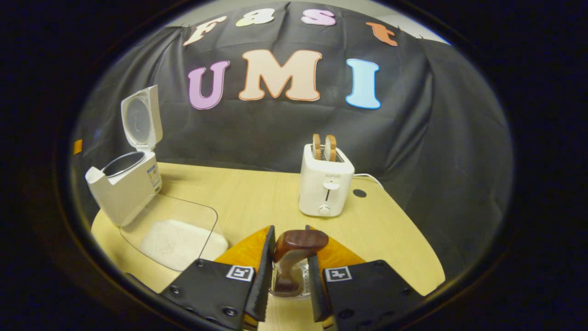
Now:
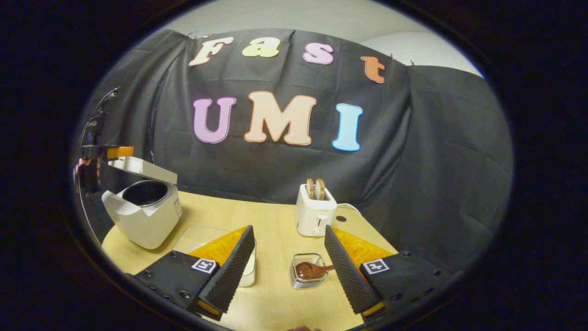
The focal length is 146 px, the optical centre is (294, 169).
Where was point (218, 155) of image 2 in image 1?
[214, 121]
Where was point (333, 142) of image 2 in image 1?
[347, 98]
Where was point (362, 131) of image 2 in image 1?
[381, 88]
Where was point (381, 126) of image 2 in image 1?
[402, 85]
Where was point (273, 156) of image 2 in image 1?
[275, 117]
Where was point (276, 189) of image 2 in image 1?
[280, 155]
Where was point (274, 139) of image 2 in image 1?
[274, 95]
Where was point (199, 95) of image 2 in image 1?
[193, 67]
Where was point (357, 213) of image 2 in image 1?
[380, 187]
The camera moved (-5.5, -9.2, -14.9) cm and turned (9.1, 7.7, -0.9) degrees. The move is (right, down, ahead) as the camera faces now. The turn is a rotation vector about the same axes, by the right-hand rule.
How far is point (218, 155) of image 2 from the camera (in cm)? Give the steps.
Same point in image 1: (214, 121)
Lens distortion: too large to triangulate
Estimated depth ~ 74.1 cm
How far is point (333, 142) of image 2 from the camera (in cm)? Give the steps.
Same point in image 1: (347, 98)
Lens distortion: too large to triangulate
Estimated depth ~ 77.5 cm
